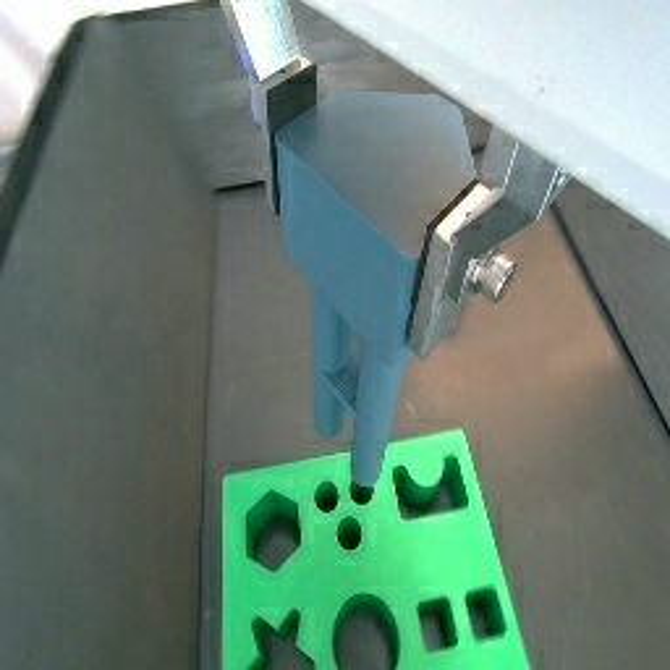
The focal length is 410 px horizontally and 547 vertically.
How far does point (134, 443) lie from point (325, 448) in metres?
0.190

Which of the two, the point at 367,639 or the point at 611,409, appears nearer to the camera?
the point at 367,639

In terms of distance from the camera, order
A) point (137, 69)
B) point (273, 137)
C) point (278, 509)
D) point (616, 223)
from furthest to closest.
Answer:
point (137, 69) → point (616, 223) → point (278, 509) → point (273, 137)

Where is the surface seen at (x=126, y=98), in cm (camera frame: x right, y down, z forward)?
(-27.4, -24.6, 55.5)

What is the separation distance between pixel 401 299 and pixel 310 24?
23.14 inches

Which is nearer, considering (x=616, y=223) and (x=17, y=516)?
(x=17, y=516)

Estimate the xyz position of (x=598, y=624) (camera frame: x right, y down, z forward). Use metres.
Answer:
(0.239, 0.190, 0.358)

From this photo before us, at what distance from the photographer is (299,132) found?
0.470 feet

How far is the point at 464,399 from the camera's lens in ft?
1.519

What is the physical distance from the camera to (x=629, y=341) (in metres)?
0.478

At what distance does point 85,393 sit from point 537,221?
589mm

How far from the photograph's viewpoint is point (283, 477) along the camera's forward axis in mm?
378

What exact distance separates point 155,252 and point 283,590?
329 mm

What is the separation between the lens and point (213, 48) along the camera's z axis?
2.001ft

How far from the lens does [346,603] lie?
1.102 feet

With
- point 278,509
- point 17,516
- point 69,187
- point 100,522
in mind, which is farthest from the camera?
point 69,187

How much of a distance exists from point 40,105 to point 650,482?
73.3 cm

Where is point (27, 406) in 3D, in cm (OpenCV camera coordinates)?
(-24.2, 4.2, 32.8)

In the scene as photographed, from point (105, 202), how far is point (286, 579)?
36.6 centimetres

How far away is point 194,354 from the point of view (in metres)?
0.479

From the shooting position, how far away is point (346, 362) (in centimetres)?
22.0

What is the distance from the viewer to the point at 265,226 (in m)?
0.602

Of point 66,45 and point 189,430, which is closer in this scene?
point 189,430
